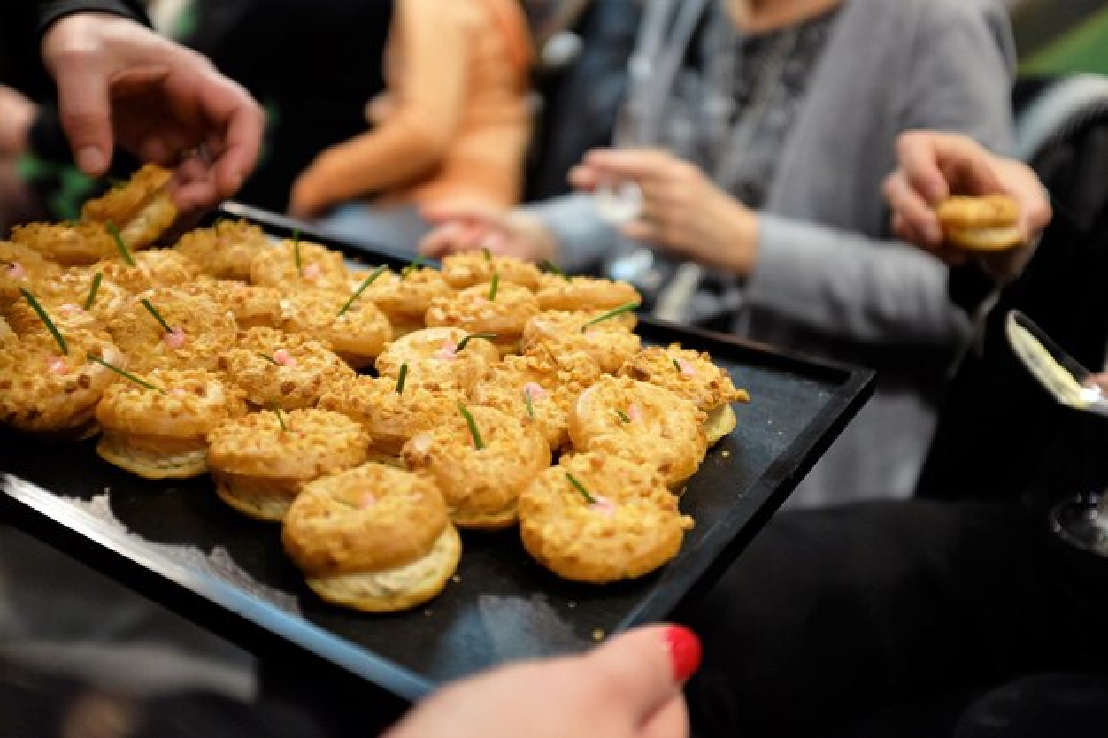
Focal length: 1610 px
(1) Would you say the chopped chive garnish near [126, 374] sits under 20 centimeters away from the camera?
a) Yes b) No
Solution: b)
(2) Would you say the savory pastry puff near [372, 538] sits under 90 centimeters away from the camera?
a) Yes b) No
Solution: a)
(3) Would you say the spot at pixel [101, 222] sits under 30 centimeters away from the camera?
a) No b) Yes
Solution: a)
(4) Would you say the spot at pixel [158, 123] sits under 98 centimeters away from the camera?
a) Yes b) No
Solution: a)
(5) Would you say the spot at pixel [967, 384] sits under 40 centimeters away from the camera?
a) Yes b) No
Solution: b)
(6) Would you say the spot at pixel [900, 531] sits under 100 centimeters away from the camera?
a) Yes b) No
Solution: a)
